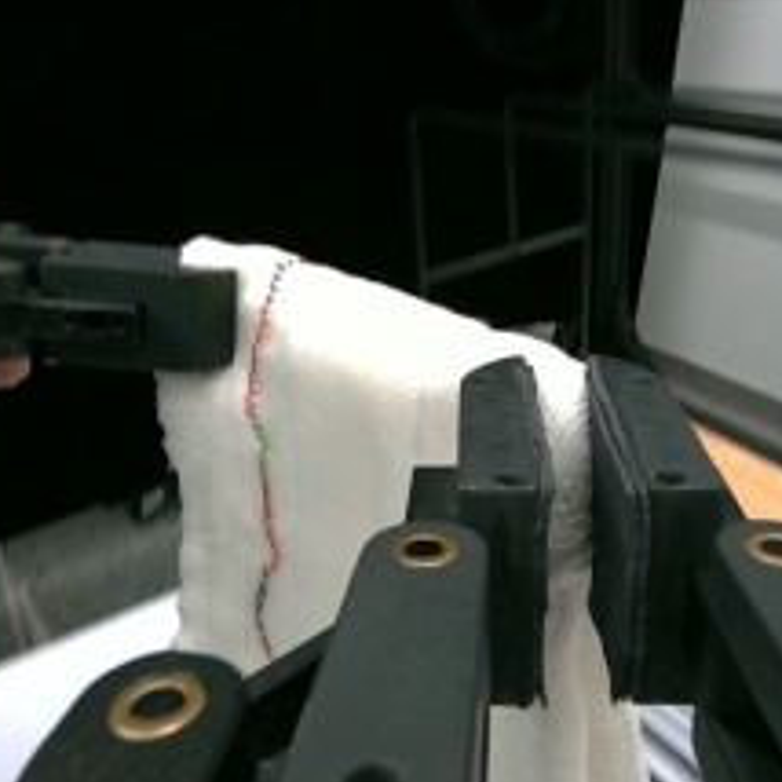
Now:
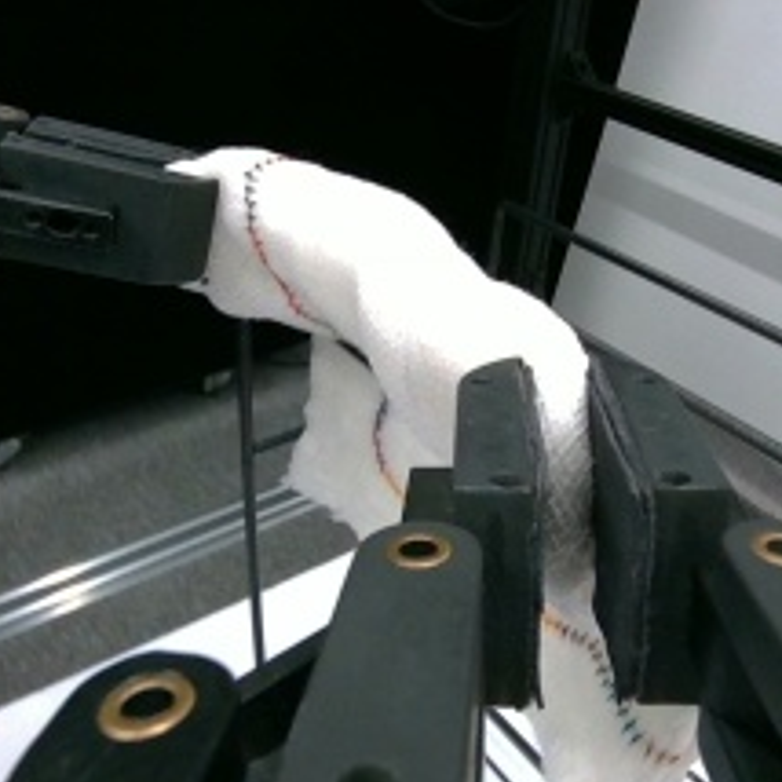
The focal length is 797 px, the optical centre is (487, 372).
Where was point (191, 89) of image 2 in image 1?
[293, 152]
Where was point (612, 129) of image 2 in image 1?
[671, 142]
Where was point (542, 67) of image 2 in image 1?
[600, 91]
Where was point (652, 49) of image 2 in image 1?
[702, 65]
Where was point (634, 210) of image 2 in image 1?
[705, 218]
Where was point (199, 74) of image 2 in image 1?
[298, 138]
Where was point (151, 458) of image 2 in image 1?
hidden
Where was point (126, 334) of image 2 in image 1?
hidden
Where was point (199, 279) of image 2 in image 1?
moved
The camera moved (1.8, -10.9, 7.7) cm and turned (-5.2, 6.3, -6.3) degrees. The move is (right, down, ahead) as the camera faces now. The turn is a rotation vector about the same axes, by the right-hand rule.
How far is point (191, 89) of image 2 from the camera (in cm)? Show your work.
In image 1: (293, 152)
Lens distortion: small
Without the rotation = (293, 152) rotated by (5.2, -6.3, 6.3) degrees = (221, 37)
Disparity in y = 37 - 89 = -52 px
Pixels from centre = 37 - 372 = -335 px
Depth = (focal length * move down - pixels from centre * move ahead) / disparity = (797 * (-10.9) - (-335) * 7.7) / (-52) = (-8687.3 - (-2579.5)) / (-52) = -6107.8 / (-52) = 117.5 cm
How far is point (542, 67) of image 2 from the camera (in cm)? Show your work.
In image 1: (600, 91)
Lens distortion: small
Without the rotation = (600, 91) rotated by (5.2, -6.3, 6.3) degrees = (549, 21)
Disparity in y = 21 - 67 = -46 px
Pixels from centre = 21 - 372 = -351 px
Depth = (focal length * move down - pixels from centre * move ahead) / disparity = (797 * (-10.9) - (-351) * 7.7) / (-46) = (-8687.3 - (-2702.7)) / (-46) = -5984.6 / (-46) = 130.1 cm
